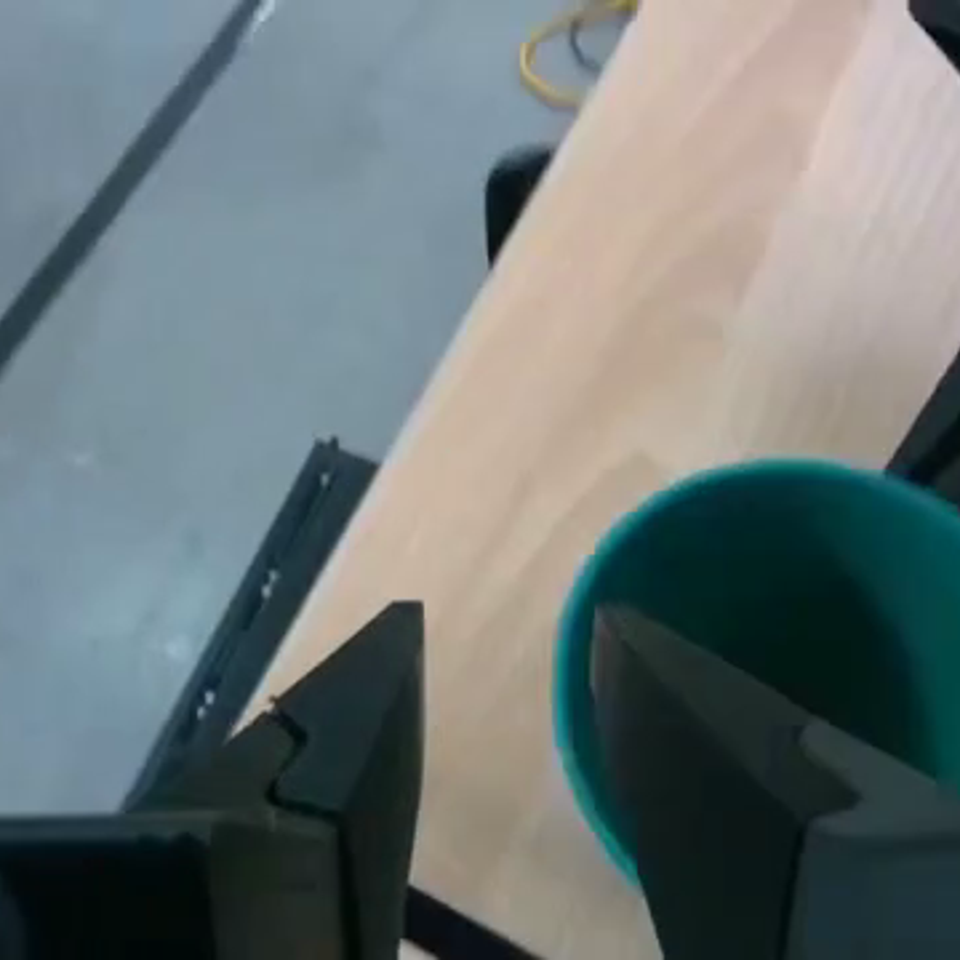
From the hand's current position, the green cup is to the right.
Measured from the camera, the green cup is 16.3 cm away.
